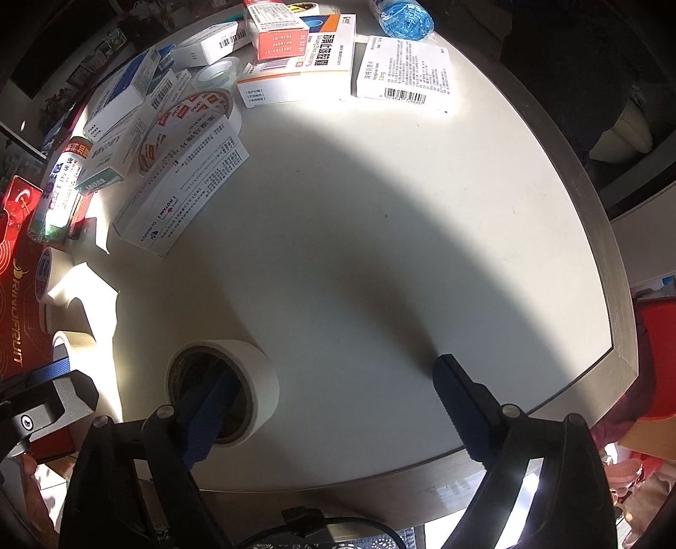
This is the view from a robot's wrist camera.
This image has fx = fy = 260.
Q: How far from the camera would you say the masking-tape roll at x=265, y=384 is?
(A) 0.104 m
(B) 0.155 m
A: A
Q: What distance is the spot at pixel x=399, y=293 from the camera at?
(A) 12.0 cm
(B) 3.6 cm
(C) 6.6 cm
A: A
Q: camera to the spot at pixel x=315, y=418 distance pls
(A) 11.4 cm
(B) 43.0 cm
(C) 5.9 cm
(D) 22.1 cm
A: A
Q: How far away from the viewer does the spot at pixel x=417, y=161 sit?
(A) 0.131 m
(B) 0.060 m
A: A
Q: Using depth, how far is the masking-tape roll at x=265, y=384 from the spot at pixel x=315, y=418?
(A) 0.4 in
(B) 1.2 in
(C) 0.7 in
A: B
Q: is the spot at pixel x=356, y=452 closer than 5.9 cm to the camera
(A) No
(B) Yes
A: A
